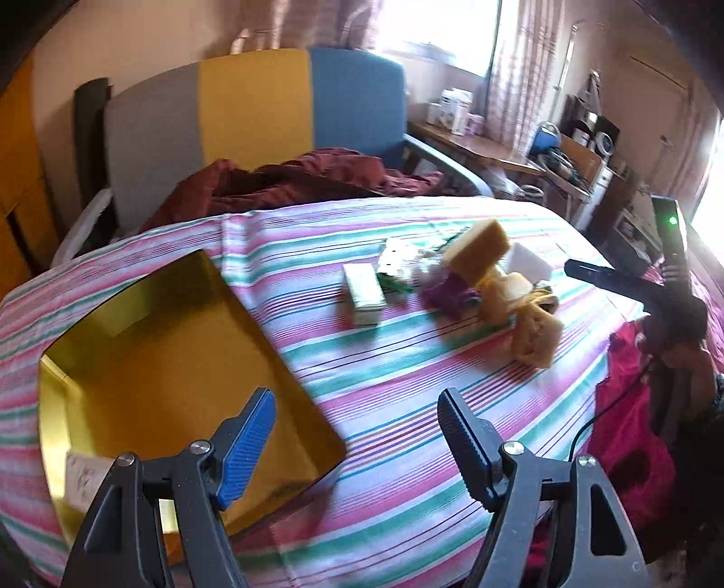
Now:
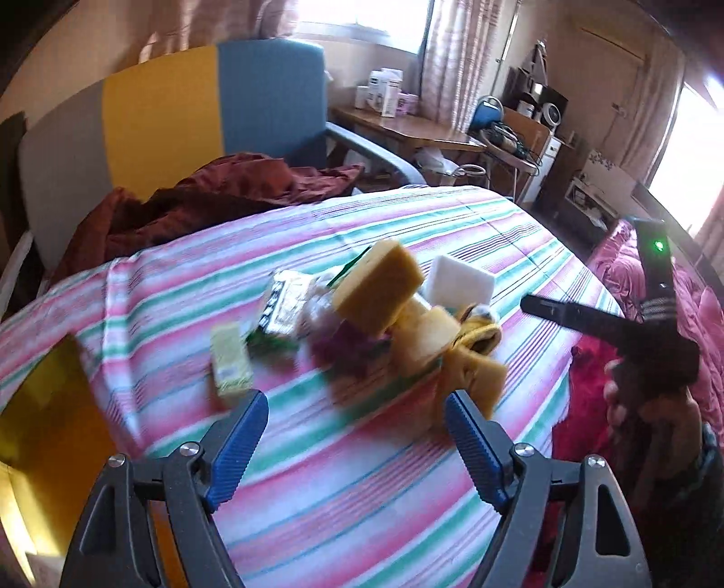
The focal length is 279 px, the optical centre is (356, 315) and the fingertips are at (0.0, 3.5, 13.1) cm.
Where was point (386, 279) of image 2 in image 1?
[486, 243]
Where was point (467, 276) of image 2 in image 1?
[533, 262]
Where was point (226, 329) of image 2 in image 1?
[356, 268]
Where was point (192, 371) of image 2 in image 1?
[320, 298]
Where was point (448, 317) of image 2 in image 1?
[524, 279]
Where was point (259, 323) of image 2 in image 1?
[381, 270]
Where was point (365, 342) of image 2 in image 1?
[465, 292]
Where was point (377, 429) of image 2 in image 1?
[470, 358]
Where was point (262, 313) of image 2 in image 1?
[385, 262]
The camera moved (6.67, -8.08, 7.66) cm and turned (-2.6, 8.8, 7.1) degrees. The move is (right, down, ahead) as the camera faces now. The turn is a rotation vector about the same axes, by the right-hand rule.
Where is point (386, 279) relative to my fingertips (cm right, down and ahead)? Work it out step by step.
Match in image 1: (486, 243)
Lens distortion: too large to triangulate
Depth by eye ≈ 22.1 cm
Right of the camera = (x − centre x) × depth ÷ focal length = (386 − 356) × 22.1 ÷ 279 = 2.4 cm
Down from the camera = (y − centre y) × depth ÷ focal length = (279 − 315) × 22.1 ÷ 279 = -2.9 cm
Offset = (right, down, depth) − fingertips = (2.4, -2.9, 22.1) − (0.0, 3.5, 13.1) = (2.4, -6.4, 9.0) cm
Between the fingers? no
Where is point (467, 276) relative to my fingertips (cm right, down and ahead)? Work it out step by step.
Match in image 1: (533, 262)
Lens distortion: too large to triangulate
Depth by eye ≈ 30.5 cm
Right of the camera ≈ 12.9 cm
Down from the camera ≈ -4.6 cm
Offset = (right, down, depth) − fingertips = (12.9, -4.6, 30.5) − (0.0, 3.5, 13.1) = (12.9, -8.1, 17.4) cm
Between the fingers? no
